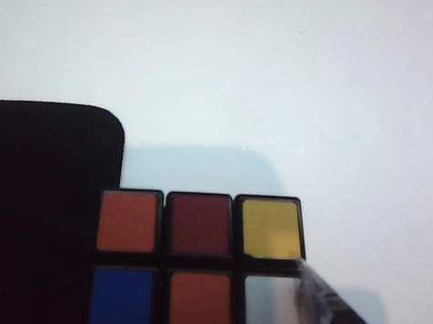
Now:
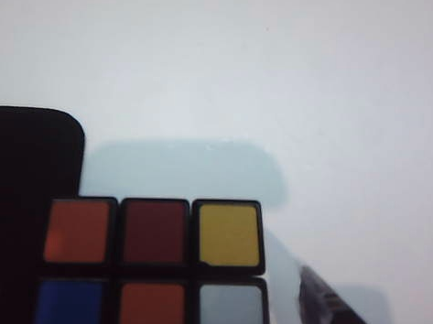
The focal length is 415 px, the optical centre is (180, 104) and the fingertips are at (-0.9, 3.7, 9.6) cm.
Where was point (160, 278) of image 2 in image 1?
[207, 269]
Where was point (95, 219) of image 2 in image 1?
[144, 210]
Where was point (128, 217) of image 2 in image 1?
[174, 210]
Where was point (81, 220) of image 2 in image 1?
[131, 211]
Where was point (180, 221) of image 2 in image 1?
[224, 215]
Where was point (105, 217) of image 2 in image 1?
[153, 209]
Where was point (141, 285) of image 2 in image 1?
[189, 275]
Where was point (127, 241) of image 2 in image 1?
[174, 232]
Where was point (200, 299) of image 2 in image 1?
[244, 290]
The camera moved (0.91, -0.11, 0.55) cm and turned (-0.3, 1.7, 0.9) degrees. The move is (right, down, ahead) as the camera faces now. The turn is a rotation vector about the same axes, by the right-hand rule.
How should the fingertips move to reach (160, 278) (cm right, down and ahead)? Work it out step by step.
In image 1: (207, 269)
Lens distortion: small
Without the rotation = (207, 269) rotated by (0.3, -1.7, -0.9) degrees = (197, 266)
Parallax in x = 197 - 160 = 37 px
Pixels from centre = 197 - 180 = 17 px
Depth = (focal length × move right - pixels from centre × move ahead) / parallax = (415 × 0.91 - 17 × 0.55) / 37 = (377.65 - 9.35) / 37 = 368.3 / 37 = 10.0 cm
Right of the camera = (x - centre x) × depth / focal length = (160 - 180) × 10.0 / 415 = -0.5 cm
Down from the camera = (y - centre y) × depth / focal length = (278 - 104) × 10.0 / 415 = 4.2 cm
Offset = (right, down, depth) - fingertips = (-0.5, 4.2, 10.0) - (-0.9, 3.7, 9.6) = (0.4, 0.5, 0.4) cm
If I closed now, would that point be between the fingertips? yes
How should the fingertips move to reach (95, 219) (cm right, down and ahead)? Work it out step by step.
In image 1: (144, 210)
Lens distortion: small
Without the rotation = (144, 210) rotated by (0.3, -1.7, -0.9) degrees = (133, 209)
Parallax in x = 133 - 95 = 38 px
Pixels from centre = 133 - 180 = -47 px
Depth = (focal length × move right - pixels from centre × move ahead) / parallax = (415 × 0.91 - (-47) × 0.55) / 38 = (377.65 - (-25.85)) / 38 = 403.5 / 38 = 10.6 cm
Right of the camera = (x - centre x) × depth / focal length = (95 - 180) × 10.6 / 415 = -2.2 cm
Down from the camera = (y - centre y) × depth / focal length = (219 - 104) × 10.6 / 415 = 2.9 cm
Offset = (right, down, depth) - fingertips = (-2.2, 2.9, 10.6) - (-0.9, 3.7, 9.6) = (-1.3, -0.8, 1.0) cm
If I closed now, would that point be between the fingertips? maybe
